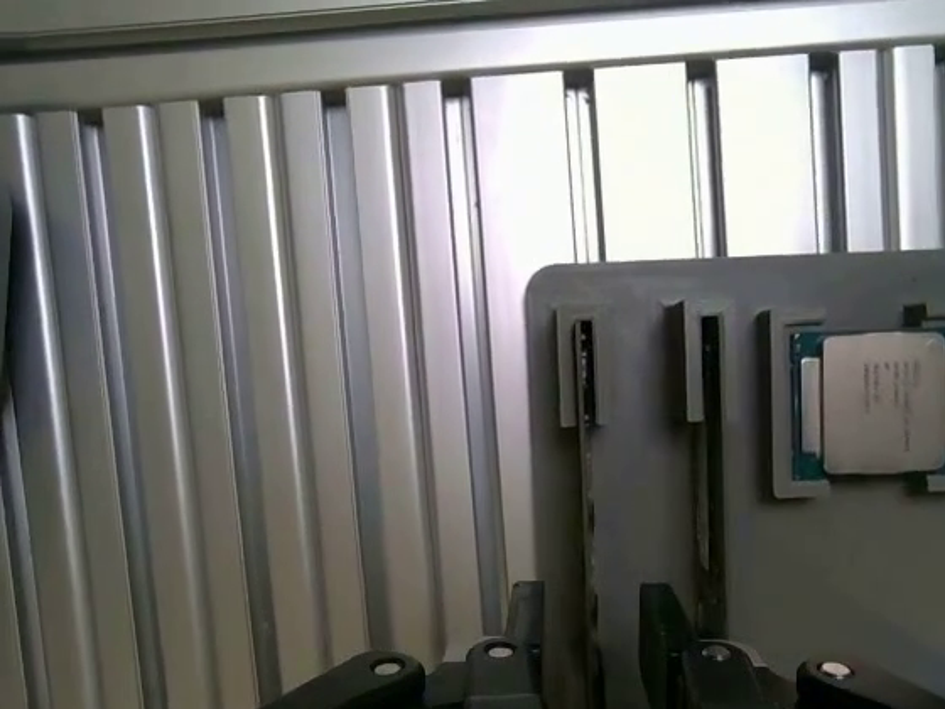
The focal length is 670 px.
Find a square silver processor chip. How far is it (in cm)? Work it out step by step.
Pixel: (883, 378)
Endpoints: (885, 333), (885, 473)
Span in the image = 473 - 333 = 140 px
Actual span ≈ 4.2 cm
Distance = focal length * actual span / span in the image = 670 * 4.2 / 140 = 20.1 cm
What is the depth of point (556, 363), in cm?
21.4
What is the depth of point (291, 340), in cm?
22.3
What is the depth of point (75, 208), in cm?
22.0
